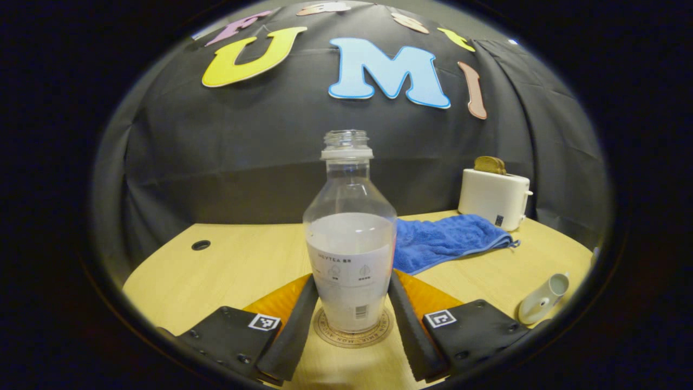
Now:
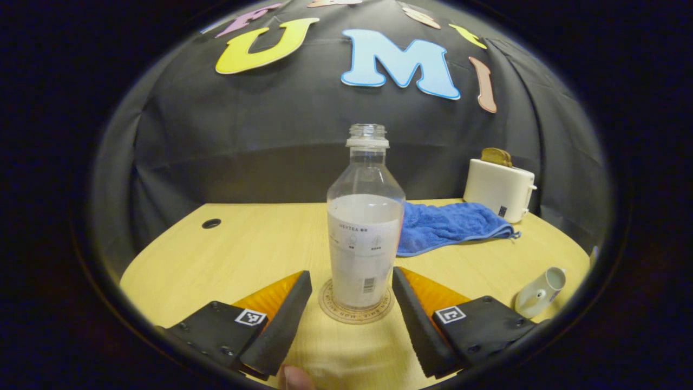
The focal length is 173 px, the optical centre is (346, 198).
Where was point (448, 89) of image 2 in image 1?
[438, 97]
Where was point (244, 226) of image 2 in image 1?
[234, 248]
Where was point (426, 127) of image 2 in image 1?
[417, 139]
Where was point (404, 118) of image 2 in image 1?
[394, 131]
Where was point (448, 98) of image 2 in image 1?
[438, 108]
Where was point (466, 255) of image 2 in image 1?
[465, 270]
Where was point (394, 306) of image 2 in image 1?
[393, 329]
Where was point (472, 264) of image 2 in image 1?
[472, 279]
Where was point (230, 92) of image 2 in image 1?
[216, 107]
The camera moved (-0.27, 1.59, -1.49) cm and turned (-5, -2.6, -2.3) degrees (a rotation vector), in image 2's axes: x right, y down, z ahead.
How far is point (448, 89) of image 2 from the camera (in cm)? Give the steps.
Match in image 1: (438, 97)
Lens distortion: too large to triangulate
Depth ≈ 36.2 cm
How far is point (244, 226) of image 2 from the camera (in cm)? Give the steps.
Match in image 1: (234, 248)
Lens distortion: too large to triangulate
Depth ≈ 36.5 cm
